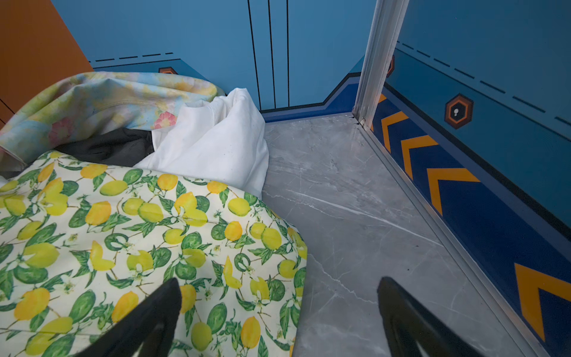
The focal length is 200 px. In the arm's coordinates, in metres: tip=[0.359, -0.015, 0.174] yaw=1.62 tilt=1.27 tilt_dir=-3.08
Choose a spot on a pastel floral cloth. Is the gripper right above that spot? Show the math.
Pastel floral cloth: at (92, 103)
Where the gripper would land: (285, 342)
Gap right in the picture ≈ -0.301 m
Gap up in the picture ≈ 0.277 m
Picture right, in the arm's axes = (cos(yaw), sin(yaw)) = (cos(1.62), sin(1.62)) = (-0.049, 0.999)
Picture up, in the arm's axes = (-sin(yaw), cos(yaw)) = (-0.999, -0.049)
Move = gap right · picture right + gap up · picture up = -0.301 · (-0.049, 0.999) + 0.277 · (-0.999, -0.049) = (-0.262, -0.314) m
Target = tip + move = (0.359, -0.015) + (-0.262, -0.314) = (0.097, -0.329) m
Distance to move = √((-0.262)² + (-0.314)²) = 0.409 m
Lined up (within 0.02 m)? 0.409 ≥ 0.02, so no
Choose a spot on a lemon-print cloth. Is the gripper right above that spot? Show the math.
Lemon-print cloth: at (104, 229)
Where the gripper would land: (285, 342)
Gap right in the picture ≈ -0.173 m
Gap up in the picture ≈ 0.074 m
Picture right, in the arm's axes = (cos(yaw), sin(yaw)) = (cos(1.62), sin(1.62)) = (-0.049, 0.999)
Picture up, in the arm's axes = (-sin(yaw), cos(yaw)) = (-0.999, -0.049)
Move = gap right · picture right + gap up · picture up = -0.173 · (-0.049, 0.999) + 0.074 · (-0.999, -0.049) = (-0.065, -0.176) m
Target = tip + move = (0.359, -0.015) + (-0.065, -0.176) = (0.294, -0.191) m
Distance to move = √((-0.065)² + (-0.176)²) = 0.188 m
Lined up (within 0.02 m)? 0.188 ≥ 0.02, so no
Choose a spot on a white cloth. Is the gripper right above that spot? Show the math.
White cloth: at (213, 146)
Where the gripper would land: (285, 342)
Gap right in the picture ≈ -0.087 m
Gap up in the picture ≈ 0.180 m
Picture right, in the arm's axes = (cos(yaw), sin(yaw)) = (cos(1.62), sin(1.62)) = (-0.049, 0.999)
Picture up, in the arm's axes = (-sin(yaw), cos(yaw)) = (-0.999, -0.049)
Move = gap right · picture right + gap up · picture up = -0.087 · (-0.049, 0.999) + 0.180 · (-0.999, -0.049) = (-0.176, -0.096) m
Target = tip + move = (0.359, -0.015) + (-0.176, -0.096) = (0.183, -0.111) m
Distance to move = √((-0.176)² + (-0.096)²) = 0.200 m
Lined up (within 0.02 m)? 0.200 ≥ 0.02, so no
